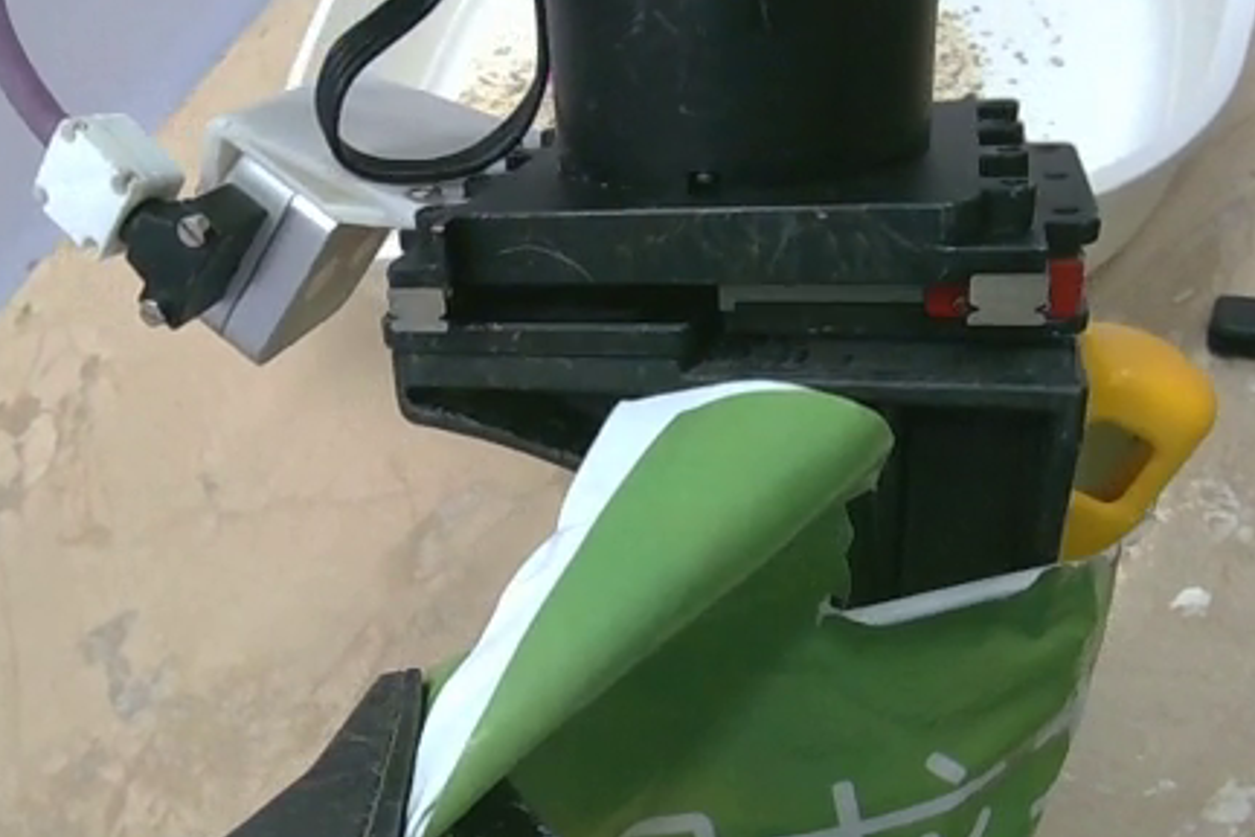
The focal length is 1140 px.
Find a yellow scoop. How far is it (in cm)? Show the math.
Location: (1151, 399)
Edges: (1135, 527), (1152, 336)
Span in pixels = sqrt((1152 - 1135)^2 + (527 - 336)^2) = 192 px
Actual span: about 2.9 cm
Distance from the camera = focal length * actual span / span in pixels = 1140 * 2.9 / 192 = 17.2 cm
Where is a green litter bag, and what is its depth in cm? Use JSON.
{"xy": [771, 762], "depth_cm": 14.5}
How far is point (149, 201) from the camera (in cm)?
19.9
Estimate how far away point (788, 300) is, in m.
0.16
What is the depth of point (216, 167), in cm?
19.7
